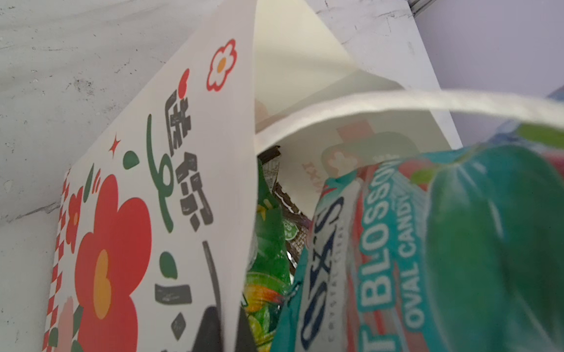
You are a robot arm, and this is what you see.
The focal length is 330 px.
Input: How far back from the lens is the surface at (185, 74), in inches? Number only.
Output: 4.8
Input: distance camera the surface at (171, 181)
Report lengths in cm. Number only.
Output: 11.5
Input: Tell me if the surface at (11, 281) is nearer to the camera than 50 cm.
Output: yep
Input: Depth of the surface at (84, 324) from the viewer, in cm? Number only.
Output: 16.6
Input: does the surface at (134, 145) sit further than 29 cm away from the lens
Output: nope
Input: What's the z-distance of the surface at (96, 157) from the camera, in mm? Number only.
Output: 192
